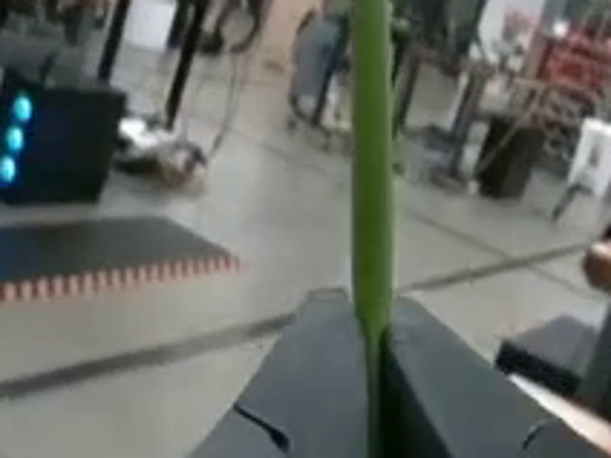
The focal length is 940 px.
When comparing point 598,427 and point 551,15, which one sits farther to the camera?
point 551,15

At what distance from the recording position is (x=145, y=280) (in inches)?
122.35

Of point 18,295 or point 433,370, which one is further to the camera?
point 18,295

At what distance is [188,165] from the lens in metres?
4.304

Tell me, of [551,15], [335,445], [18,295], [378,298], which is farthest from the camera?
[551,15]

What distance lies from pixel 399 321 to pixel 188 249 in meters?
3.463

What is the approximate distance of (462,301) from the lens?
3995 millimetres

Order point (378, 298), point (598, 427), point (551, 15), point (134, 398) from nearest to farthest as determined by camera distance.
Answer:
point (378, 298) → point (598, 427) → point (134, 398) → point (551, 15)

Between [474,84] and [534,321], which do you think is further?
[474,84]

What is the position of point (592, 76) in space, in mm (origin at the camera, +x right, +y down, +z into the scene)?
(1660, -889, 5396)

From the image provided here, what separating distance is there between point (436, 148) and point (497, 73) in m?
0.674

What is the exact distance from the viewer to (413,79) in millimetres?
5998

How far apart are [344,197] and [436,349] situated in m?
4.881

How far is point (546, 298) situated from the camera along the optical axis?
4441mm

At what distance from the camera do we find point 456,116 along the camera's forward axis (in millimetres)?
5894

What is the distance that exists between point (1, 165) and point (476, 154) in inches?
133.03

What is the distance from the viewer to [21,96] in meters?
3.300

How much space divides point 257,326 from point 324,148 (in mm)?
2818

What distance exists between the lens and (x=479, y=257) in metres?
4.695

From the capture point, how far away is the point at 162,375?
2.551 m

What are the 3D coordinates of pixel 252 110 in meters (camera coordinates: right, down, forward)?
(-0.347, -0.769, 6.024)

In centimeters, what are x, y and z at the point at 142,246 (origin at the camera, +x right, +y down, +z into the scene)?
(-59.4, 6.0, 340.7)

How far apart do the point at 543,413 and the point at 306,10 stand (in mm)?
6179
